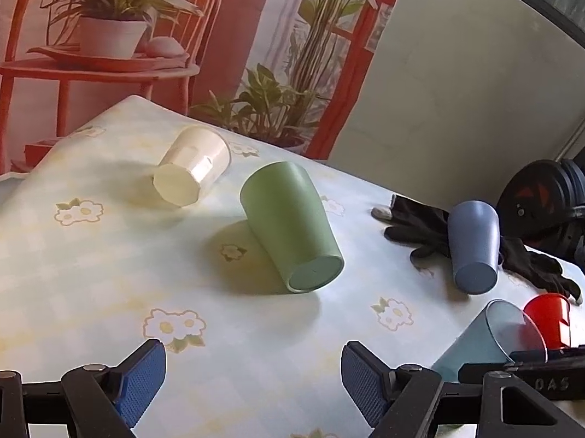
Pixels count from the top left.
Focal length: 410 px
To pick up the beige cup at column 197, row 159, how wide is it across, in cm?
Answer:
about 5.1 centimetres
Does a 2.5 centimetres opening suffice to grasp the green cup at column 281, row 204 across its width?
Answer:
no
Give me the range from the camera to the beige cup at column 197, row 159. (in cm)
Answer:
about 35.7 centimetres
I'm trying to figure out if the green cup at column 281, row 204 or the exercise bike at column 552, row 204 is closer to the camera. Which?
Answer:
the green cup
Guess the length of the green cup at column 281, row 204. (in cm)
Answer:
about 11.3 centimetres
